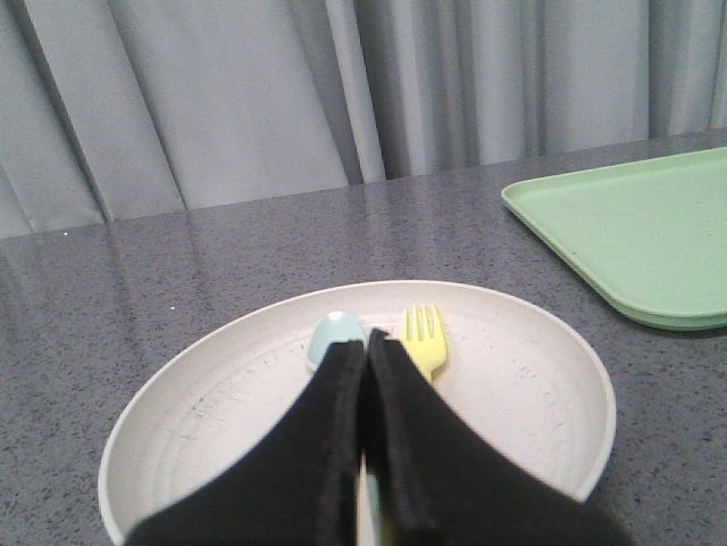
[request] Which is nearer to the camera, would you say: the point at [433, 88] or the yellow plastic fork at pixel [426, 342]? Reply in plain English.
[reply] The closer one is the yellow plastic fork at pixel [426, 342].
[request] When you look at this picture and think about how far things are from the camera, which would you say is nearer, the point at [524, 266] or the point at [620, 370]? Reply in plain English.
[reply] Should be the point at [620, 370].
[request] Give the depth of the point at [110, 79] relative to the camera. Use millimetres. A rough figure will do. Reply in plain English.
[reply] Maybe 585 mm.
[request] What depth would a depth sensor at the camera report for the round cream-pink plate at pixel [534, 393]? Use millimetres. A rough figure will do. Reply in plain English.
[reply] 248 mm.
[request] does the camera sit more than 1000 mm from the point at [499, 131]
(Y/N)
[reply] N
[request] Distance of the point at [524, 266] relative to the round cream-pink plate at pixel [534, 393]? Use millimetres. A rough figure will do. Reply in plain English.
[reply] Around 147 mm, point to point.
[request] How far into the scene is the point at [451, 466], counting from the camera? Use millimetres. A rough figure will do. Reply in plain English.
[reply] 71 mm from the camera.
